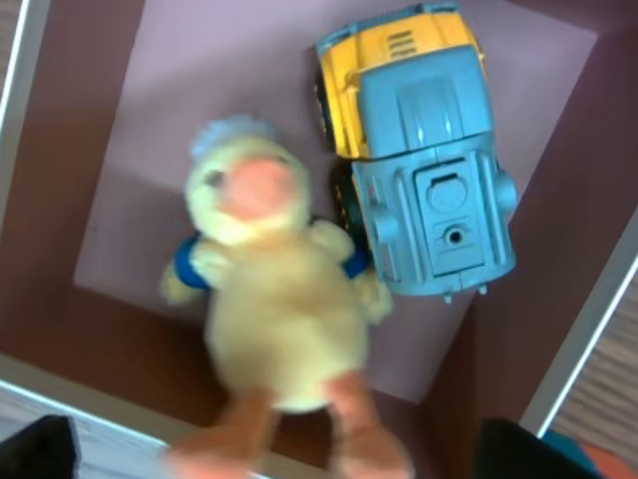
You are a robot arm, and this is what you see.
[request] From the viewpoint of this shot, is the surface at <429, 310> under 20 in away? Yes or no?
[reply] Yes
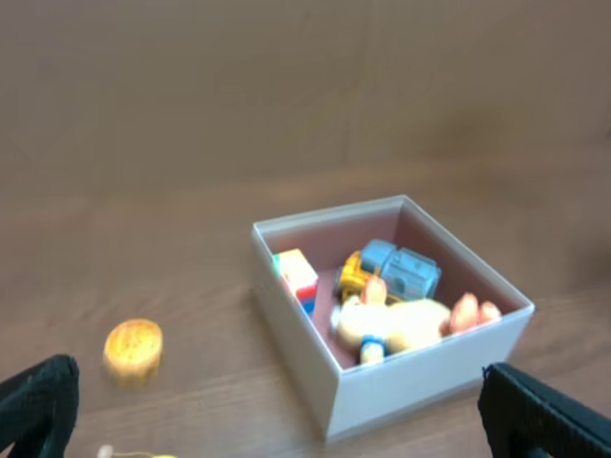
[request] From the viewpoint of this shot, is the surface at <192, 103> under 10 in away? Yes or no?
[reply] No
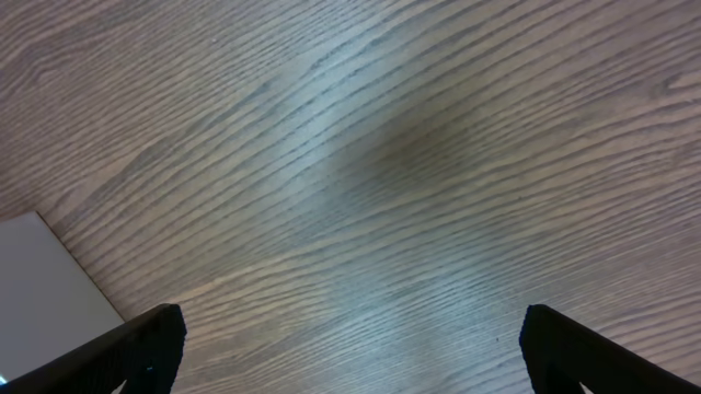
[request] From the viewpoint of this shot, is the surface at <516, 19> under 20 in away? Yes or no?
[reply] Yes
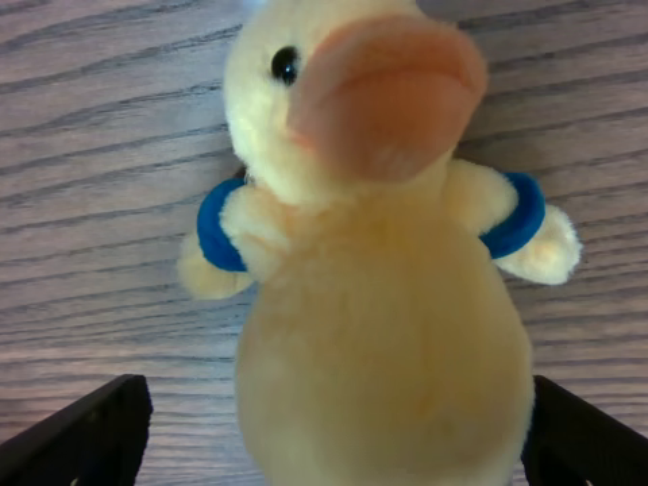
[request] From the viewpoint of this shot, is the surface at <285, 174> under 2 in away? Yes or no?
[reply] No
